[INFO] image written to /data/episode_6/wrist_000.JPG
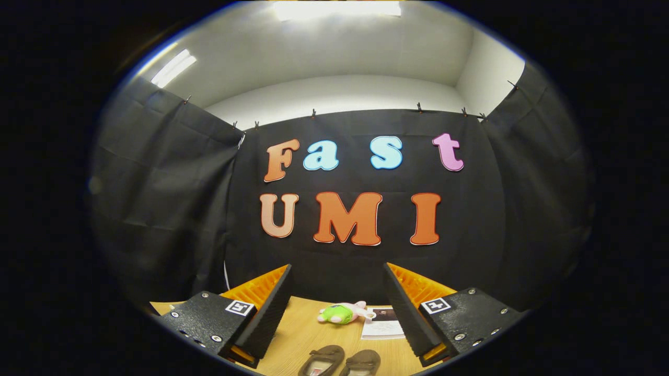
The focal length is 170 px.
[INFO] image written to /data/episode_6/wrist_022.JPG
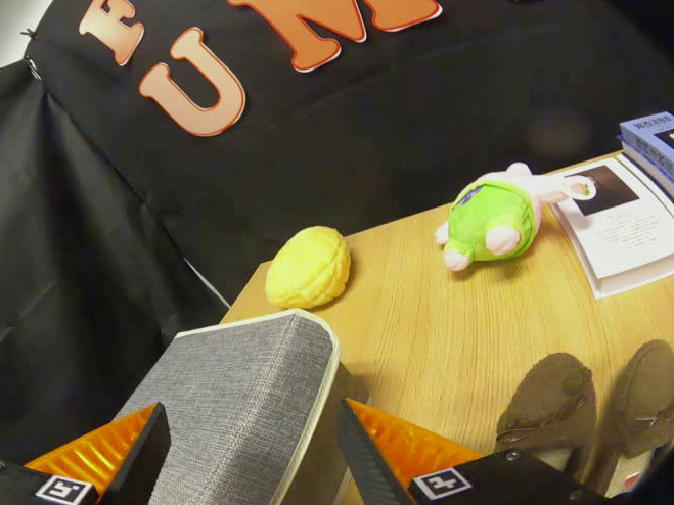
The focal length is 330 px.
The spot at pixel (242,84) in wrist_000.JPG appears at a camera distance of 197.5 centimeters.
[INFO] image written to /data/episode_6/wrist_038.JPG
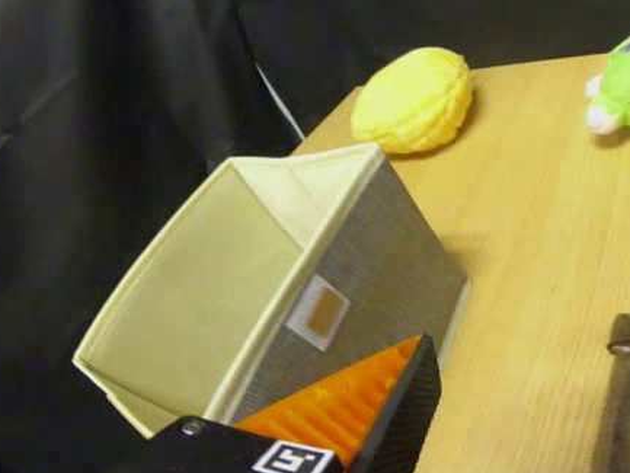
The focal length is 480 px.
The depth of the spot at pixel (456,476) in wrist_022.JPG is 7.4 centimeters.
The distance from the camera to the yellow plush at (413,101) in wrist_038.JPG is 53.4 centimeters.
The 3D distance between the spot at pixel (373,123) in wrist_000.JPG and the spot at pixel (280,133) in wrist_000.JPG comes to 74.9 centimeters.
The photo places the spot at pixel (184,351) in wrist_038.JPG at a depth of 41.4 centimeters.
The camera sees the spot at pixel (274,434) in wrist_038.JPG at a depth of 10.6 centimeters.
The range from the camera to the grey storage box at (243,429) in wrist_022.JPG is 18.4 centimeters.
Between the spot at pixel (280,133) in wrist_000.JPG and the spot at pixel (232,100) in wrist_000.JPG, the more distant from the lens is the spot at pixel (232,100) in wrist_000.JPG.
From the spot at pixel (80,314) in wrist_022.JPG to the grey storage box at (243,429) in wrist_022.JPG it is 85.4 centimeters.
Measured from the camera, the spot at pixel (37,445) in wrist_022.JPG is 47.3 centimeters away.
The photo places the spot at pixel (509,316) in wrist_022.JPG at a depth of 37.2 centimeters.
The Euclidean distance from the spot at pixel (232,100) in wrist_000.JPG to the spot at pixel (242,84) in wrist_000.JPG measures 48.8 centimeters.
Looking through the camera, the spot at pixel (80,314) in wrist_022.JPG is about 72.6 centimeters away.
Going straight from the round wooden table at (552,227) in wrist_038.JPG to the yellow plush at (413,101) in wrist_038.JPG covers 24.8 centimeters.
